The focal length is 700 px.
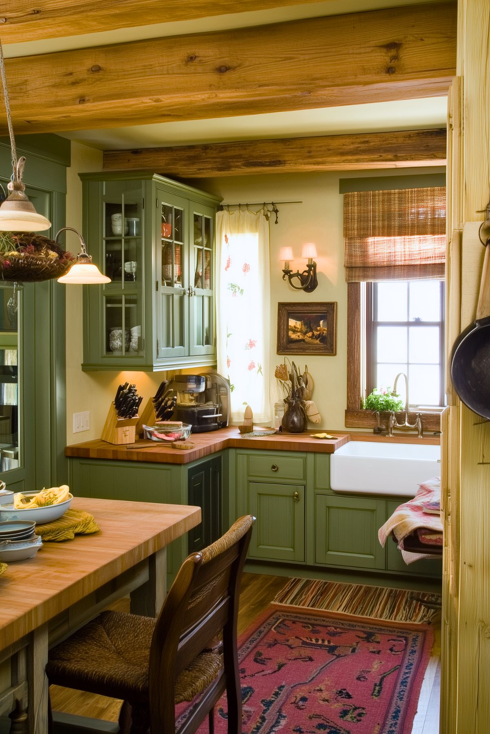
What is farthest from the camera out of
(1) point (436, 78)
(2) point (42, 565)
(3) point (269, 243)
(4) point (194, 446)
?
(3) point (269, 243)

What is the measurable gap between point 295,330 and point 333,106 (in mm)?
2203

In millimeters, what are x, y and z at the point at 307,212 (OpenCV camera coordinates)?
(448, -1102, 4961)

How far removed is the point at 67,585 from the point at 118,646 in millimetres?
423

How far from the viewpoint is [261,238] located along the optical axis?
5.00 metres

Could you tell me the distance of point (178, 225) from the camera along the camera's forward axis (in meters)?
4.54

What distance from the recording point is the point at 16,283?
95.0 inches

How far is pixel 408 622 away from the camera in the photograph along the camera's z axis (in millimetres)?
3775

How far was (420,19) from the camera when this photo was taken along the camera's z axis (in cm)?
255

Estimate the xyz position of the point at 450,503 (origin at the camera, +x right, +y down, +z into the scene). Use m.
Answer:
(0.58, 0.39, 1.96)

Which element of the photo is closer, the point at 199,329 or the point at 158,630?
the point at 158,630

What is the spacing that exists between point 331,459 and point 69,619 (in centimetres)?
246

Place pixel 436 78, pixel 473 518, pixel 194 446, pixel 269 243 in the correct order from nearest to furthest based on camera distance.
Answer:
1. pixel 473 518
2. pixel 436 78
3. pixel 194 446
4. pixel 269 243

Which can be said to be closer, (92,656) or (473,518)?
(473,518)

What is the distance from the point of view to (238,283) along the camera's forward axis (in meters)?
5.05

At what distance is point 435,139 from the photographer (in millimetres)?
4148

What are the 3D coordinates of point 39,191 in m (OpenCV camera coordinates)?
(-1.16, -0.99, 3.94)

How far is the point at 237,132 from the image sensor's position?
4238 mm

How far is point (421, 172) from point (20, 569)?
369 centimetres

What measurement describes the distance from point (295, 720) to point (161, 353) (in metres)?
2.23

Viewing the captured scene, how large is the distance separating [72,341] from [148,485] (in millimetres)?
977

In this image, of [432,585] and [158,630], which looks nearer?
[158,630]

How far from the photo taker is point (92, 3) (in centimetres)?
235
